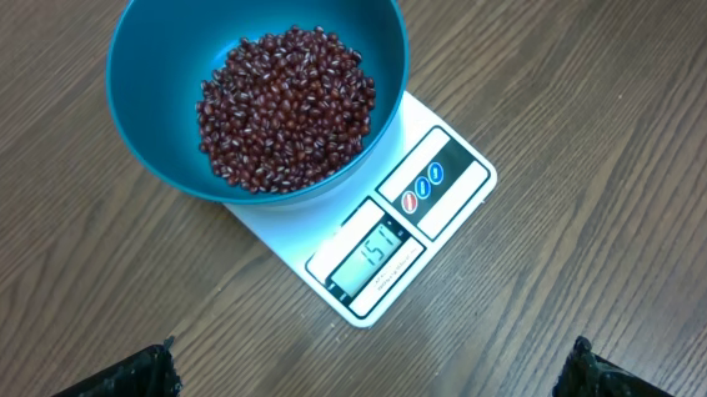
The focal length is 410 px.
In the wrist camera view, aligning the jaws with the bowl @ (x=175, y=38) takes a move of 12.8 cm left and 6.7 cm up.
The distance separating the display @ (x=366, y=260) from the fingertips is 18.7 cm.
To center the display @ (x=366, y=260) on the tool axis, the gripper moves 0.6 cm left and 7.3 cm down.
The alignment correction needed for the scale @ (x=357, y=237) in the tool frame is 1.2 cm left and 6.0 cm down.
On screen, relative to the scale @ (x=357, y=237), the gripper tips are lower.
